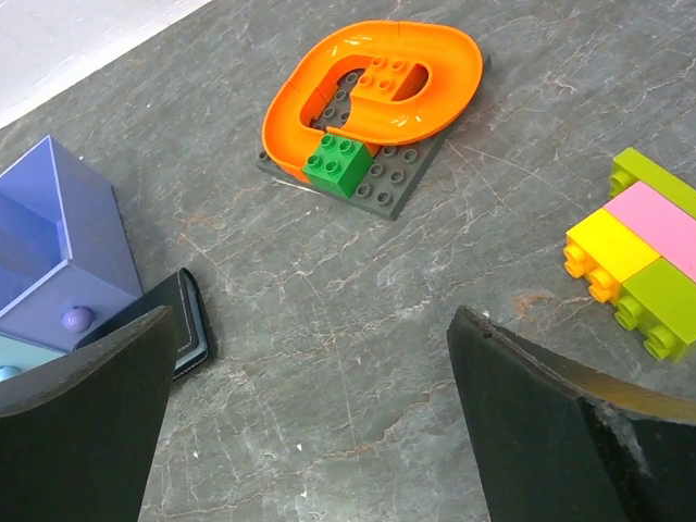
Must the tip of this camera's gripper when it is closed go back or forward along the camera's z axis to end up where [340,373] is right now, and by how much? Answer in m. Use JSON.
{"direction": "forward", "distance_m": 0.115}

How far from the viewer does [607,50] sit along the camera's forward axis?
0.284 meters

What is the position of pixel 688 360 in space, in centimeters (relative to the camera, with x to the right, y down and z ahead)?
(14.3, 4.2, 20.5)

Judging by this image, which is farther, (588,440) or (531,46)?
(531,46)

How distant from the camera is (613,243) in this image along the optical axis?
206mm

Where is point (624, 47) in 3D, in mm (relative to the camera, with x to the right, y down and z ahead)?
(159, -123, 280)

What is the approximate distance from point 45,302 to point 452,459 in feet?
0.900

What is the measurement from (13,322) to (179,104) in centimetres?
25.1

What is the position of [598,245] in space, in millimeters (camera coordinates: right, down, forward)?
(107, -7, 208)

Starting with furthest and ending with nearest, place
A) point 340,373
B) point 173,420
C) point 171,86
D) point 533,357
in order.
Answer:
1. point 171,86
2. point 173,420
3. point 340,373
4. point 533,357

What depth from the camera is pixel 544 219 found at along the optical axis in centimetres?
25.6

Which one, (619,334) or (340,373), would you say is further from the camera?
(340,373)

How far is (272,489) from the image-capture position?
251 mm

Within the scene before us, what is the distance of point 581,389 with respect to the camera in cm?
8.5

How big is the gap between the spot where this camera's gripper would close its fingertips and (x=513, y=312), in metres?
0.132

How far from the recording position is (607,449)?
0.233 feet

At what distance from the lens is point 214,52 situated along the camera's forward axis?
1.518 ft

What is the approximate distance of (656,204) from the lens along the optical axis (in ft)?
0.670

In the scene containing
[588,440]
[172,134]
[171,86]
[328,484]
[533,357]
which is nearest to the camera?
[588,440]

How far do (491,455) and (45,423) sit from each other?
0.097 m

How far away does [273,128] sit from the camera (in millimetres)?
336

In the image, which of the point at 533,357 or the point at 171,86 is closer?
the point at 533,357

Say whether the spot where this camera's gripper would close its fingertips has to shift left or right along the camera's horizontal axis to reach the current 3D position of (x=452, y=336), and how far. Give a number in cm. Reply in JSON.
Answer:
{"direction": "right", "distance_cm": 4.4}

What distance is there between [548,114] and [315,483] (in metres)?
0.245

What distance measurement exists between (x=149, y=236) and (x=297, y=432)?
220 millimetres

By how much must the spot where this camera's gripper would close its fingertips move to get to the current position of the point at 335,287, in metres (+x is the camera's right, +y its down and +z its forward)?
(0.003, -0.001, 0.141)

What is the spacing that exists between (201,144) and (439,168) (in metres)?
0.222
